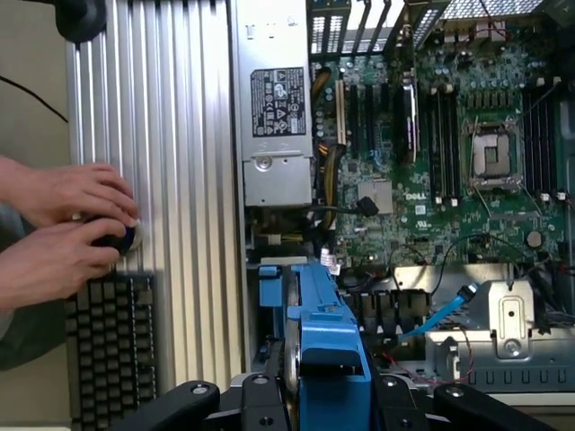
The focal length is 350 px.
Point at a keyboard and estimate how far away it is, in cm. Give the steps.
Position in the image: (111, 341)
Edge pixels: (77, 352), (154, 349)
Size in pixels = sqrt((154 - 77)^2 + (352 - 349)^2) = 77 px
Physical size: about 10.6 cm
Distance = focal length * physical size / size in pixels = 350 * 10.6 / 77 = 48.2 cm
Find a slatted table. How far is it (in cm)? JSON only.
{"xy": [180, 136], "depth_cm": 51.3}
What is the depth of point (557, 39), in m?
0.453
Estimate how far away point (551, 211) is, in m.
0.463
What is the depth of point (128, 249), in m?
0.498
